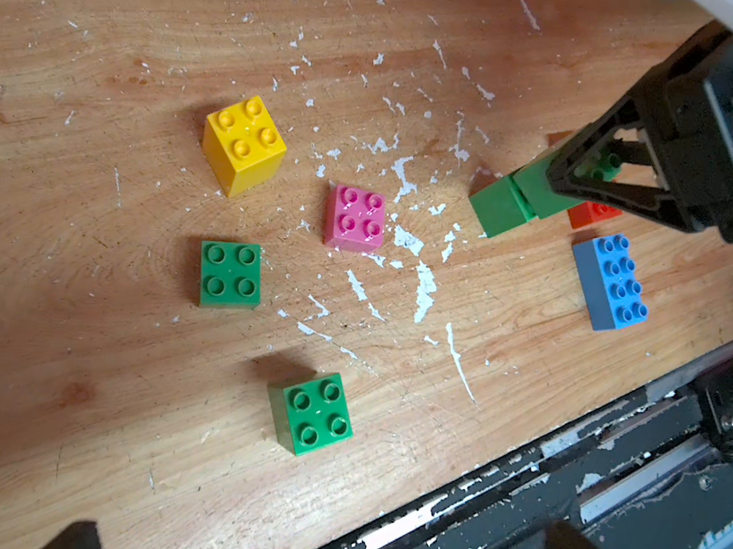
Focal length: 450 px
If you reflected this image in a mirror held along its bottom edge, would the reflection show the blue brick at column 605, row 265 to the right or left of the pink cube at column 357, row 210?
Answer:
Right
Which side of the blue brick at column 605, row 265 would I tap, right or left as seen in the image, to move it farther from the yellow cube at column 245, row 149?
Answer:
Left
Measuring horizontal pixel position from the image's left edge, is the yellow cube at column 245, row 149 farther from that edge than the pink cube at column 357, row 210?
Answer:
No
